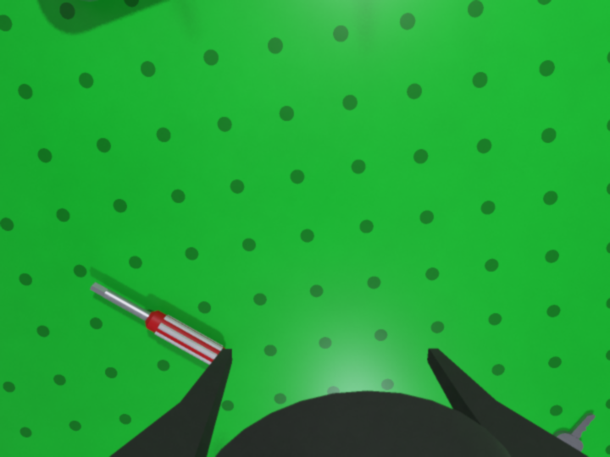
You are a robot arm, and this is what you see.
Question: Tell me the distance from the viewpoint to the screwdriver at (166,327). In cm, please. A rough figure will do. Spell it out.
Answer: twenty-five centimetres

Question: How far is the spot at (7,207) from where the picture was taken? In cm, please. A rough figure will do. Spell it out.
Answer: twenty-five centimetres

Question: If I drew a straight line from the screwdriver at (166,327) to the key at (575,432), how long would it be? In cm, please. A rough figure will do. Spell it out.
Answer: thirty-one centimetres

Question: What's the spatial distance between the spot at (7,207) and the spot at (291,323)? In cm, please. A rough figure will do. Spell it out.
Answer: twenty-one centimetres

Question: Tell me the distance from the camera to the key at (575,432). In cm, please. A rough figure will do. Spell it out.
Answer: twenty-eight centimetres

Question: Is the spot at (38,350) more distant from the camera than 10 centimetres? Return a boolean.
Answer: true

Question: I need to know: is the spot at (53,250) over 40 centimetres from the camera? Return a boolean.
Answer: false

